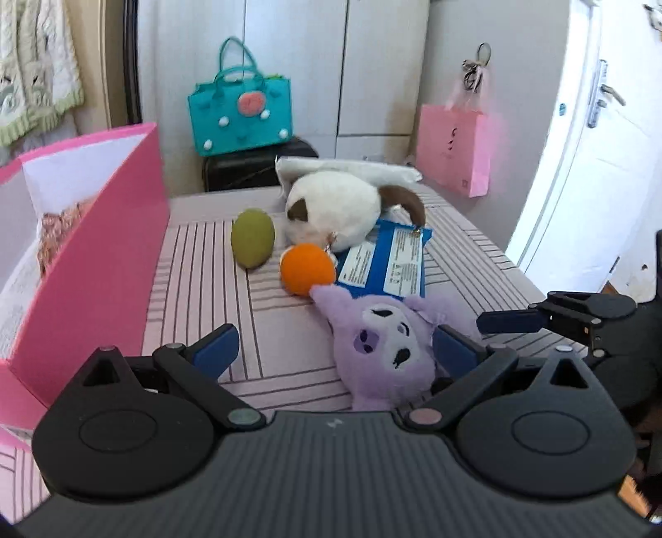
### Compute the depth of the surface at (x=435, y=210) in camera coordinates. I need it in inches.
Approximately 15.3 in

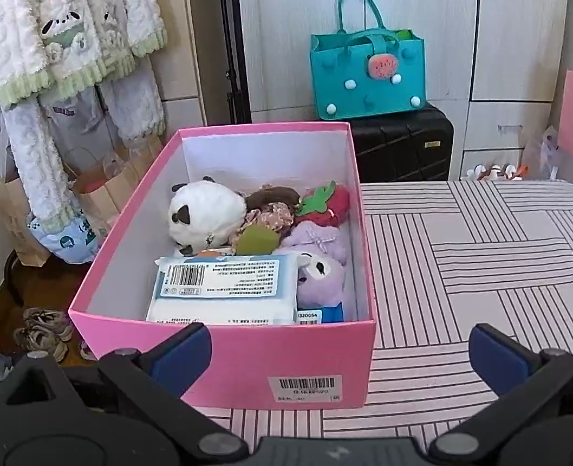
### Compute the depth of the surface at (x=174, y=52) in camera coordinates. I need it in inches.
Approximately 45.8 in

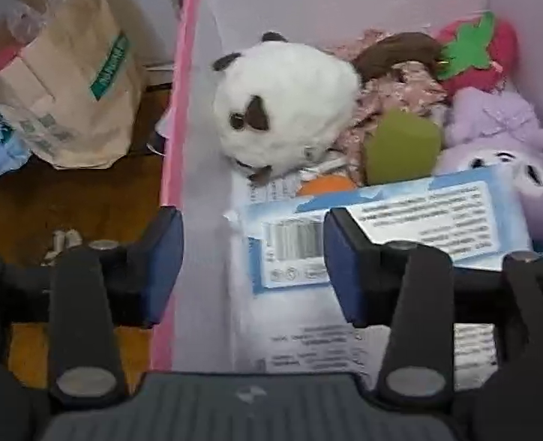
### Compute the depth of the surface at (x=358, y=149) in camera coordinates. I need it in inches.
Approximately 12.5 in

